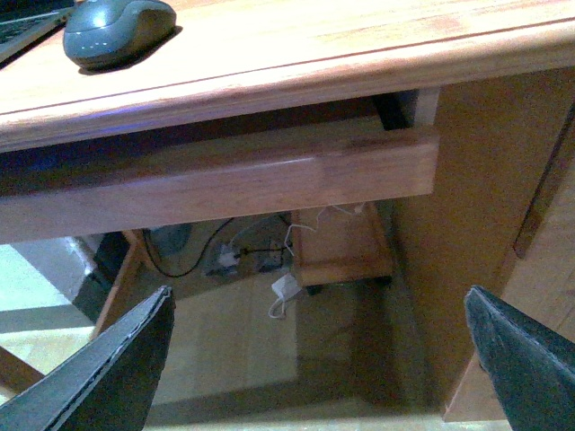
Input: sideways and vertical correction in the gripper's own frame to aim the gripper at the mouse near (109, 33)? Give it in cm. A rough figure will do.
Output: Shift 13 cm left and 6 cm up.
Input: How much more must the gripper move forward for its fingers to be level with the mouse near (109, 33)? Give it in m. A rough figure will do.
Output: Close to 0.19 m.
